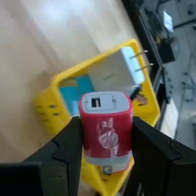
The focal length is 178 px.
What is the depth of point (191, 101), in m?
4.110
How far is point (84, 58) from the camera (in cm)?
23.2
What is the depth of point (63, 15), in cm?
21.6
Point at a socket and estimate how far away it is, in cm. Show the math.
Location: (104, 101)
Edges: (106, 91), (106, 172)
Size in the image = 172 − 91 = 81 px
Physical size ≈ 4.8 cm
Distance from the camera = focal length × physical size / size in the image = 178 × 4.8 / 81 = 10.5 cm
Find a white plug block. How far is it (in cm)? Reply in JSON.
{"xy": [113, 68], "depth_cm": 16.8}
